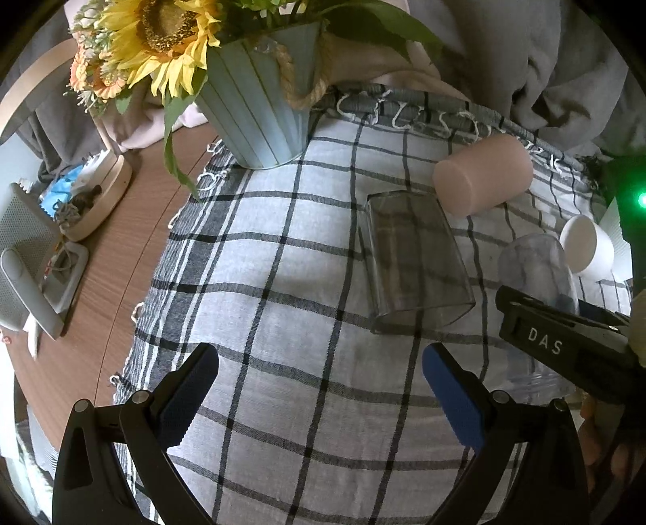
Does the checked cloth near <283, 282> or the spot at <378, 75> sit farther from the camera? the spot at <378, 75>
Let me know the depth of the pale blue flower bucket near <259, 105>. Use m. 0.178 m
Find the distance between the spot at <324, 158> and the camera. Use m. 0.264 m
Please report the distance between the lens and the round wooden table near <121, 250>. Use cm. 24.2 cm
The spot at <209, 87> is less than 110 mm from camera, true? no
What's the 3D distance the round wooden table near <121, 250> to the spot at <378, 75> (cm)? 41.7 cm
